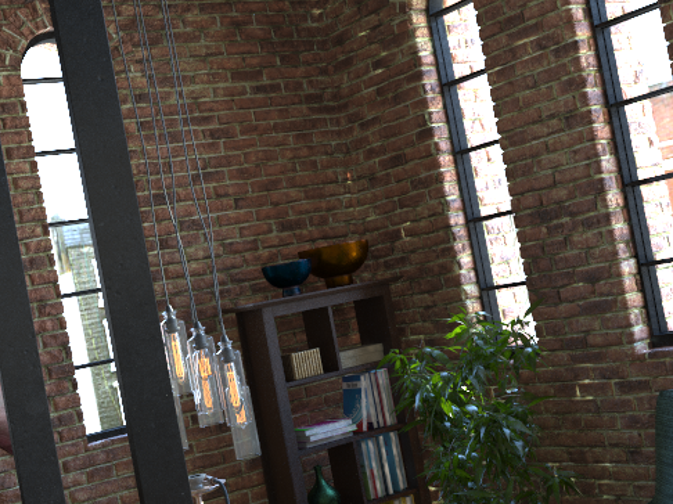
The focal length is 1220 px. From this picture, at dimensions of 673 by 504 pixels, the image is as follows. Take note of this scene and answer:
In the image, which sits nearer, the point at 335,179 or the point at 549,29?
the point at 549,29

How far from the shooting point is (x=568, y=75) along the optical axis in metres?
4.72

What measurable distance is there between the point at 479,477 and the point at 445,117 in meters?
1.70

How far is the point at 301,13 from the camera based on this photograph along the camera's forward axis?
5936mm

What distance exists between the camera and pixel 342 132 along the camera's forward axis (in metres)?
5.96

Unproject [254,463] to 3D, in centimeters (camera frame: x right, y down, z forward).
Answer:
(-37, 95, 548)

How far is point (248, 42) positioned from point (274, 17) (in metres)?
0.20

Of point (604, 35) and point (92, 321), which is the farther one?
point (92, 321)

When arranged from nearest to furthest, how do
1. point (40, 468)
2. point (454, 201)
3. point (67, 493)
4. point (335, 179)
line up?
point (40, 468) < point (67, 493) < point (454, 201) < point (335, 179)

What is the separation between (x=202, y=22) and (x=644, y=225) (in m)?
2.24

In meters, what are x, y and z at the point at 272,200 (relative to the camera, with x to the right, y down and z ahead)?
(-0.30, -0.24, 5.71)

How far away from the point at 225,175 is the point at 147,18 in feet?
2.56

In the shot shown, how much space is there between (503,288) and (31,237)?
2039 mm

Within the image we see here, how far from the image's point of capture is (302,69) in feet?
19.3

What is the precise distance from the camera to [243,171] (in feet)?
18.5

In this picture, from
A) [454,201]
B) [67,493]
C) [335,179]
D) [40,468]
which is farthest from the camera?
[335,179]

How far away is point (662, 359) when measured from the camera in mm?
4536

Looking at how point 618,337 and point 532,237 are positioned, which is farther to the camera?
point 532,237

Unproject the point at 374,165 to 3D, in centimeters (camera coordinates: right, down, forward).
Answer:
(18, -41, 578)

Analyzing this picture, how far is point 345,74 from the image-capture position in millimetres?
5879

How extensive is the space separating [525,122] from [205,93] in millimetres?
1521

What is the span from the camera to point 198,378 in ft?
11.6

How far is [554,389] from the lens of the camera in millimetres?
5014
